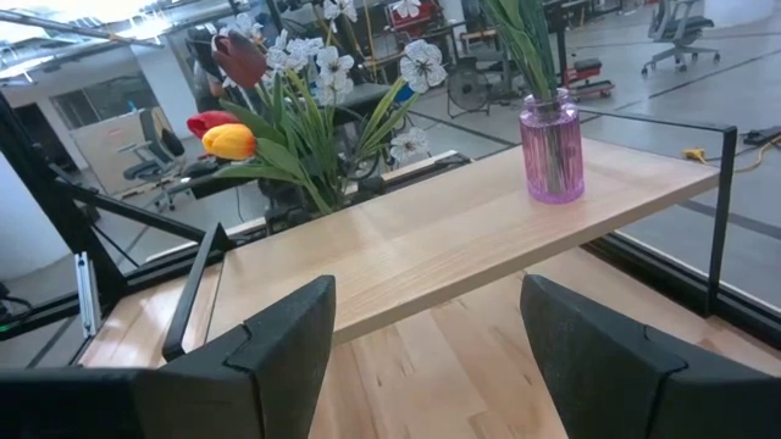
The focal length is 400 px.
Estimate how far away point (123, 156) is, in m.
4.568
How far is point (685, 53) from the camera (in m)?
3.823
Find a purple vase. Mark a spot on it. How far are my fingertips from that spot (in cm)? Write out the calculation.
Where the fingertips would meet: pixel (429, 288), depth ~ 10.9 cm
Purple vase: pixel (549, 116), depth ~ 30.1 cm
Ahead = object depth - fingertip depth = 30.1 - 10.9 = 19.2 cm
Right of the fingertips ~ 11.0 cm
Down from the fingertips ~ -9.9 cm
Straight-line distance = sqrt(ahead**2 + right**2 + down**2) = sqrt(19.2**2 + 11.0**2 + (-9.9)**2) = 24.2 cm
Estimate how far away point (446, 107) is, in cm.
480.4
